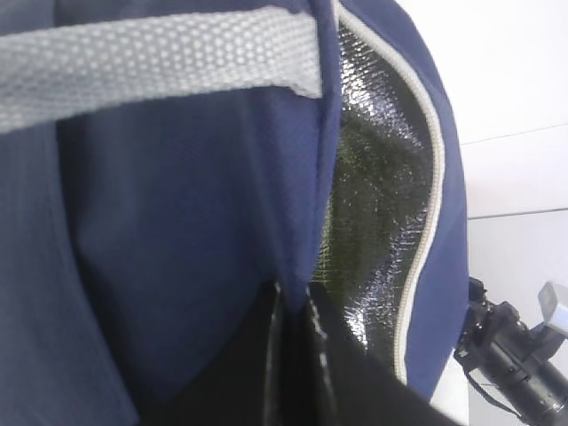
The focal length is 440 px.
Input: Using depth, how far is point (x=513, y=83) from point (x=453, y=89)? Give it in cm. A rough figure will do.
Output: 10
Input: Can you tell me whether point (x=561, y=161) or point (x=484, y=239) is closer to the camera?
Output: point (x=561, y=161)
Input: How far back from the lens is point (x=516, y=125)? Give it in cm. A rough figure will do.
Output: 83
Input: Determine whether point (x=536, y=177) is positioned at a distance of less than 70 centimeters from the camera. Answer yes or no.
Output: No.
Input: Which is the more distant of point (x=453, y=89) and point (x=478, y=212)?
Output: point (x=478, y=212)
